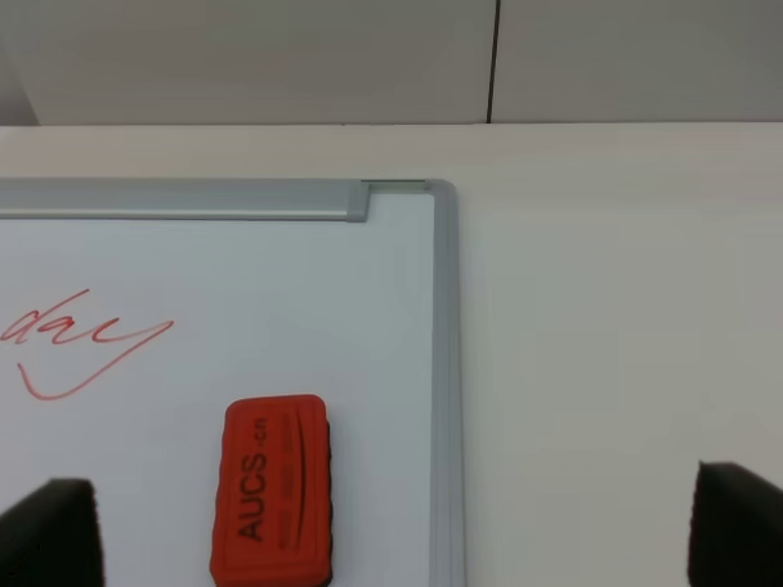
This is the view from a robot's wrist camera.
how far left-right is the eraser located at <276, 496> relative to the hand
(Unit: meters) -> left: 0.042
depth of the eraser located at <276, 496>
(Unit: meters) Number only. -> 0.369
